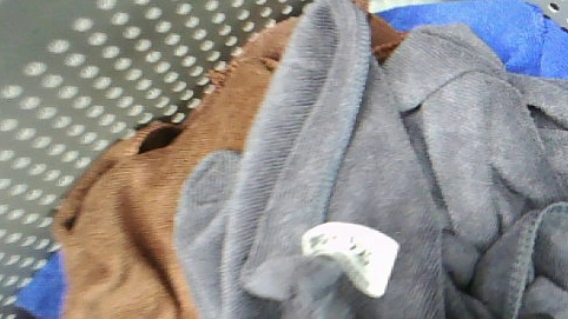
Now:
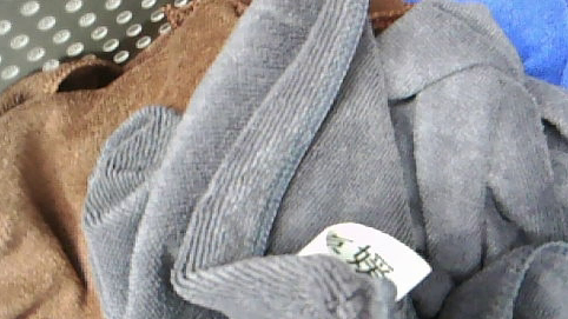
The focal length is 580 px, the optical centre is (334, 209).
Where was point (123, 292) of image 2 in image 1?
[218, 297]
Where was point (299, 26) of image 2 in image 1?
[321, 69]
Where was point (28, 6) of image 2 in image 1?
[112, 91]
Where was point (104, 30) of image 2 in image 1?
[165, 99]
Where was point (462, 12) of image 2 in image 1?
[446, 33]
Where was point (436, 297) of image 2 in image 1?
[467, 266]
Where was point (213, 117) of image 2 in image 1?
[267, 150]
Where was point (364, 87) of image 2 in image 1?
[378, 106]
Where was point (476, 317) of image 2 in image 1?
[503, 276]
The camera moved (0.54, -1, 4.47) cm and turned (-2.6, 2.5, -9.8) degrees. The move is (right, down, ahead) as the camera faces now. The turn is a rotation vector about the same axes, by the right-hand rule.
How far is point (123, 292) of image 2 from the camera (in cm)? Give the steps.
Same point in image 1: (218, 297)
Lens distortion: small
Without the rotation = (218, 297) rotated by (2.6, -2.5, 9.8) degrees = (181, 248)
Disparity in x = 181 - 123 = 58 px
Pixels from centre = 181 - 334 = -153 px
Depth = (focal length · move right - pixels from centre · move ahead) / disparity = (580 · 0.54 - (-153) · 4.47) / 58 = (313.2 - (-683.91)) / 58 = 997.11 / 58 = 17.2 cm
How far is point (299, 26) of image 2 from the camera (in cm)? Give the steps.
Same point in image 1: (321, 69)
Lens distortion: small
Without the rotation = (321, 69) rotated by (2.6, -2.5, 9.8) degrees = (322, 38)
Disparity in x = 322 - 299 = 23 px
Pixels from centre = 322 - 334 = -12 px
Depth = (focal length · move right - pixels from centre · move ahead) / disparity = (580 · 0.54 - (-12) · 4.47) / 23 = (313.2 - (-53.64)) / 23 = 366.84 / 23 = 15.9 cm
